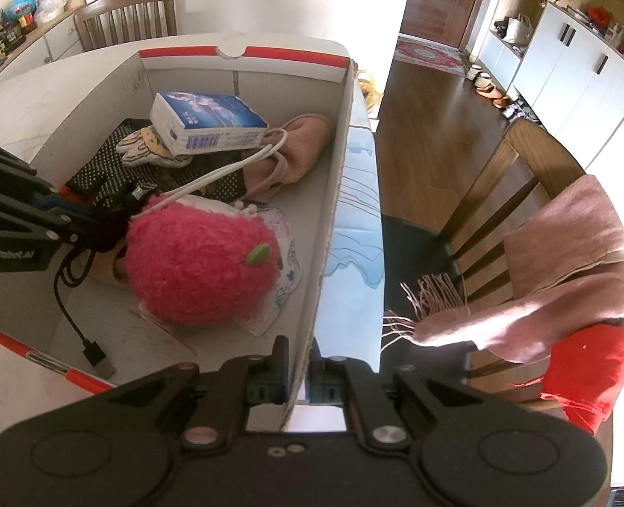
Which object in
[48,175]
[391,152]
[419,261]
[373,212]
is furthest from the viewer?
[391,152]

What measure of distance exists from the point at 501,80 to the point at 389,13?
164.6 cm

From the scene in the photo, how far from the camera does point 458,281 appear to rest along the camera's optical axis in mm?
618

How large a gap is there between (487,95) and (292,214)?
7.867 ft

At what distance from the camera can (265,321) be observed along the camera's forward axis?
0.218 m

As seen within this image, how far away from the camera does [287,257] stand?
24.8cm

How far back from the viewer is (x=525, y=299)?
379 mm

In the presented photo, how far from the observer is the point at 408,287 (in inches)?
23.62

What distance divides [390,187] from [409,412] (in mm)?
1306

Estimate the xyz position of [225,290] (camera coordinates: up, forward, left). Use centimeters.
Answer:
(-1.9, 15.9, 4.5)

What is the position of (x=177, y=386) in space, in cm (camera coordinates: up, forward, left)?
(-3.3, 7.0, 3.4)

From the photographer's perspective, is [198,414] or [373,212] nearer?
[198,414]

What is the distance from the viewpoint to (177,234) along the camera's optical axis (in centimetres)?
15.3

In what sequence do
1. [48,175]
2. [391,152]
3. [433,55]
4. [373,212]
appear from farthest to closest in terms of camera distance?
[433,55]
[391,152]
[373,212]
[48,175]

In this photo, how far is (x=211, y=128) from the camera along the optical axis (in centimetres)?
19.3

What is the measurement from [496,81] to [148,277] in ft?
9.168

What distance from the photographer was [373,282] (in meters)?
0.254

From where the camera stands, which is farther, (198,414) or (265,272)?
(265,272)

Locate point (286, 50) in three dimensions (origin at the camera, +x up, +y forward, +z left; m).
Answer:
(0.175, 0.233, 0.020)

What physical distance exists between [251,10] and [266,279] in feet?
4.029

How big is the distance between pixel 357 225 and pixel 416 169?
1.239 meters

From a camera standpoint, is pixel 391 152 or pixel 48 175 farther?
pixel 391 152

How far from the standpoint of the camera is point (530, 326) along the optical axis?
37.1 centimetres
